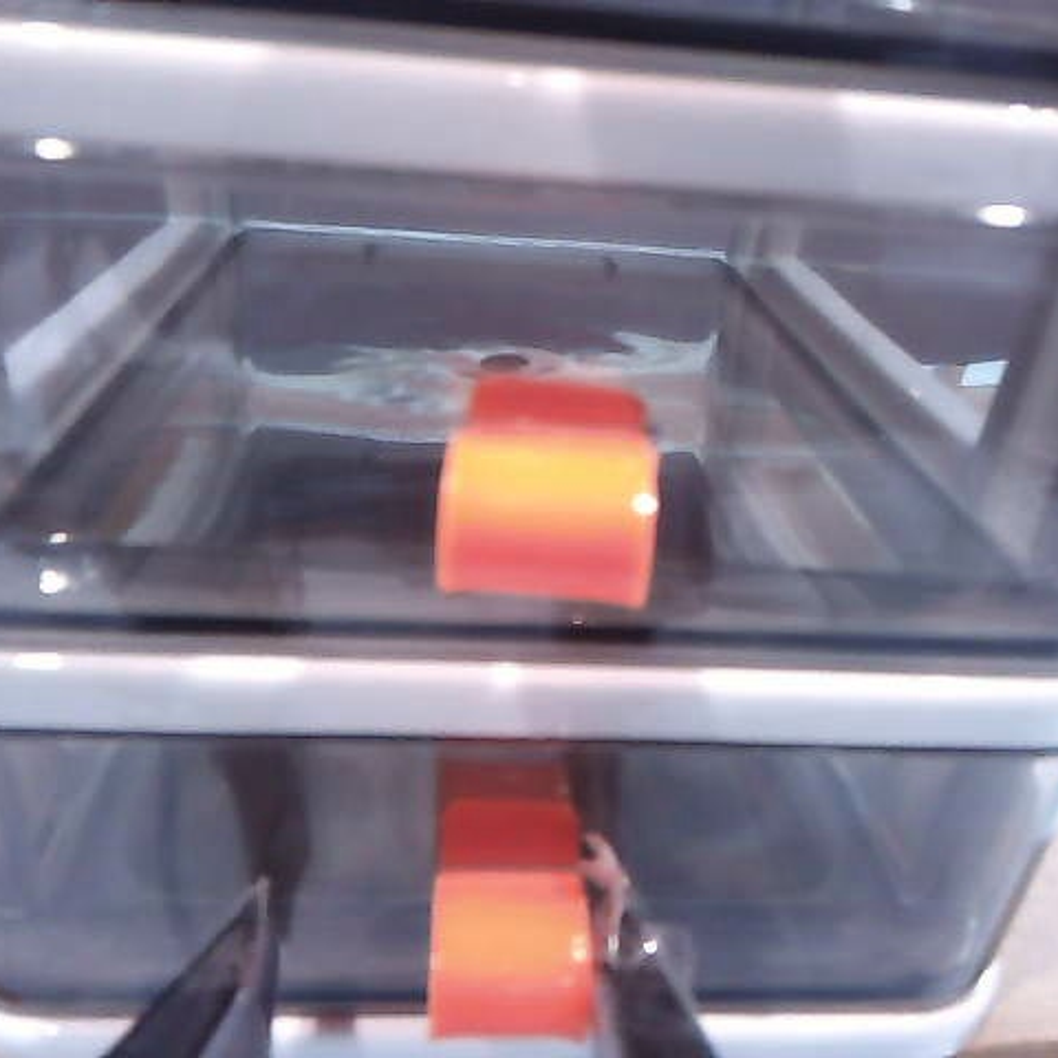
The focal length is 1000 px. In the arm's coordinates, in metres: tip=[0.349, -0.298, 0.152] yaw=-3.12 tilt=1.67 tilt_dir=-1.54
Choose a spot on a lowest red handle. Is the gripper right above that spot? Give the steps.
Lowest red handle: at (512, 946)
Going straight down, the gripper lands at: (436, 932)
Gap right in the picture ~ 0.008 m
Gap up in the picture ~ -0.002 m
Picture right, in the arm's axes = (cos(yaw), sin(yaw)) = (cos(-3.12), sin(-3.12)) = (-1.000, -0.022)
Picture up, in the arm's axes = (-sin(yaw), cos(yaw)) = (0.022, -1.000)
Move = gap right * picture right + gap up * picture up = 0.008 * (-1.000, -0.022) + (-0.002) * (0.022, -1.000) = (-0.008, 0.002) m
Target = tip + move = (0.349, -0.298) + (-0.008, 0.002) = (0.341, -0.296) m
Distance to move = sqrt((-0.008)**2 + 0.002**2) = 0.008 m
Lined up (within 0.02 m)? 0.008 < 0.02, so yes
